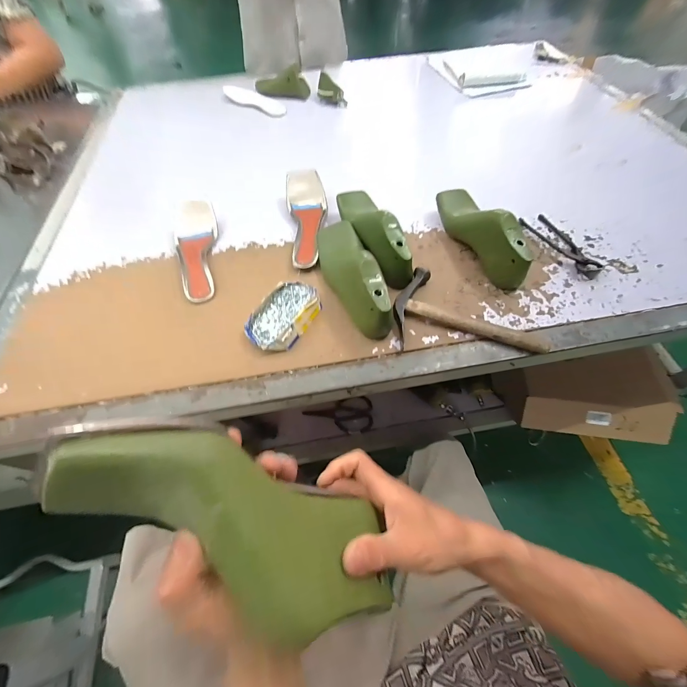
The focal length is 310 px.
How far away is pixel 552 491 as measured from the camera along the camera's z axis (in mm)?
1001

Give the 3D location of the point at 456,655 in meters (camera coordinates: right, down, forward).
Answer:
(0.130, 0.360, 0.360)

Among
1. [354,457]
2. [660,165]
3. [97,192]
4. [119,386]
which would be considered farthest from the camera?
[660,165]

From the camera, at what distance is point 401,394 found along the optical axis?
82.0cm

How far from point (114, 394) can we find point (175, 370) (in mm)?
87

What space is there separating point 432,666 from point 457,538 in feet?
0.771

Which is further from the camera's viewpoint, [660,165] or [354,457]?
[660,165]

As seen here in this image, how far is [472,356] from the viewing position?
0.459m

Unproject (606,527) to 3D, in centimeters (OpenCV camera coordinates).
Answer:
(78.9, 55.1, 93.3)

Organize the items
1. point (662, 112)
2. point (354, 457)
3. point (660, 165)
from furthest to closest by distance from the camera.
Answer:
1. point (662, 112)
2. point (660, 165)
3. point (354, 457)

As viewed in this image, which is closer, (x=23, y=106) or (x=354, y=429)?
(x=354, y=429)

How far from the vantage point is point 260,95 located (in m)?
0.939

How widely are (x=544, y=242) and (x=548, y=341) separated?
8.80 inches

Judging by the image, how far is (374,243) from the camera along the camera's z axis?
519mm

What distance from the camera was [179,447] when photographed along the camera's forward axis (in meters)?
0.181

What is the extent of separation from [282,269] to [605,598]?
573mm

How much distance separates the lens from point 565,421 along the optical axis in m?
0.793

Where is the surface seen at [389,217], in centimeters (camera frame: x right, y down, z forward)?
(7.3, -20.1, 49.8)

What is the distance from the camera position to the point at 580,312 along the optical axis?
493 mm

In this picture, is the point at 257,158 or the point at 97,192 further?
the point at 257,158

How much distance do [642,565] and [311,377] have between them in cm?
113.0

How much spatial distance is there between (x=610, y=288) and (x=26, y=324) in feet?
3.231

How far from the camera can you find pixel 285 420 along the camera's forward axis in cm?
80.6
